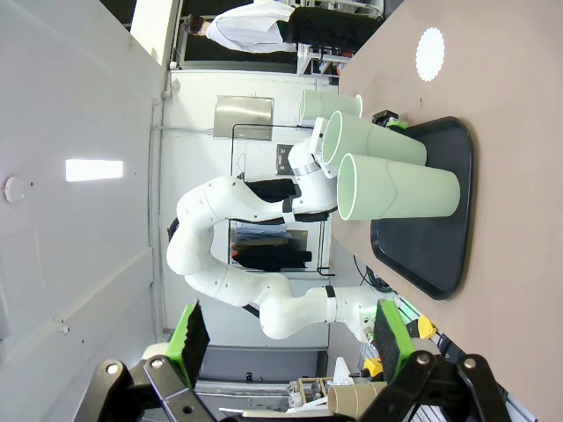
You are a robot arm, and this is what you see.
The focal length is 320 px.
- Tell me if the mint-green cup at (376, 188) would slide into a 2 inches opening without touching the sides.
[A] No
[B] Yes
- [A]
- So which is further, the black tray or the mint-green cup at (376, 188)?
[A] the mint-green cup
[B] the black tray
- [B]
